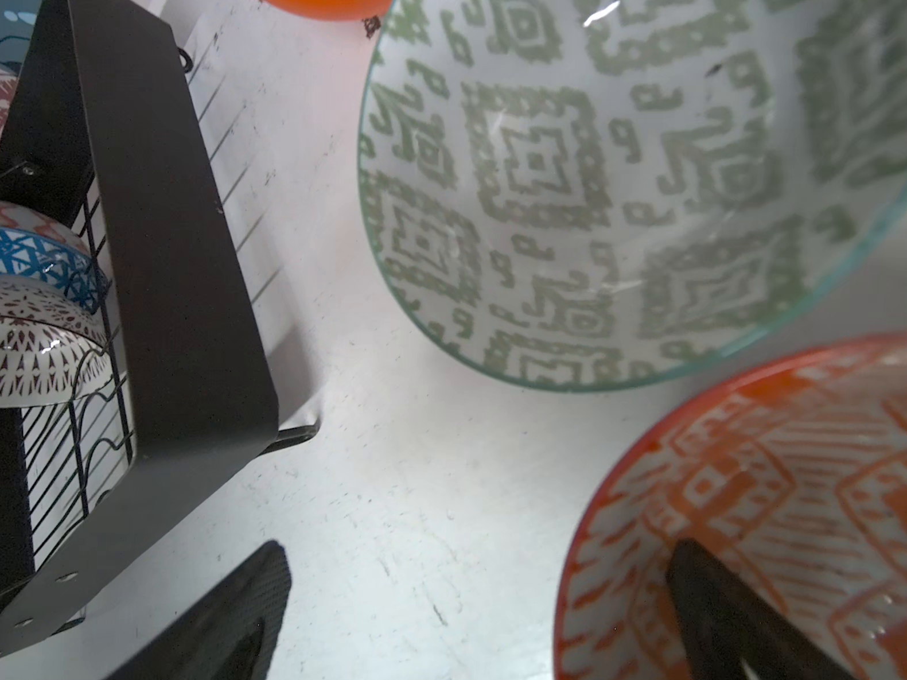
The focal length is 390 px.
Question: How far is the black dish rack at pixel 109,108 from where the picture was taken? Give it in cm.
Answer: 18.2 centimeters or so.

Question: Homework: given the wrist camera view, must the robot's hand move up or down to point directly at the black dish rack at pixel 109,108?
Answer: Up, in the image.

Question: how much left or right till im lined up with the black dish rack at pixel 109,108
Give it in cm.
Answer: For the black dish rack at pixel 109,108: 17.7 centimeters left.

